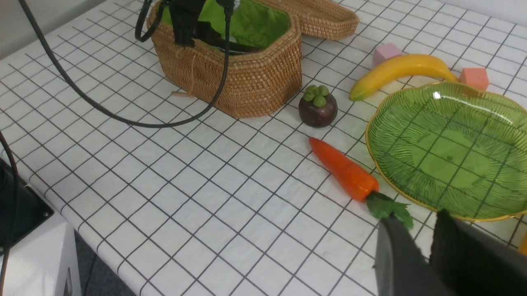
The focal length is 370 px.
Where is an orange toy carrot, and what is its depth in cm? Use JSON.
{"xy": [357, 182], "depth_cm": 50.9}
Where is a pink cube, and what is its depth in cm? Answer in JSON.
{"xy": [387, 50], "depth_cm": 67.8}
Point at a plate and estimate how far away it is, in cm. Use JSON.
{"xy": [447, 128], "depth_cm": 59.6}
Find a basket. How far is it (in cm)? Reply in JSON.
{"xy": [264, 73], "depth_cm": 57.3}
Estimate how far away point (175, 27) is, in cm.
52.2
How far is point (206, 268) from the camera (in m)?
0.488
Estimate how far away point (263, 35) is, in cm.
69.7
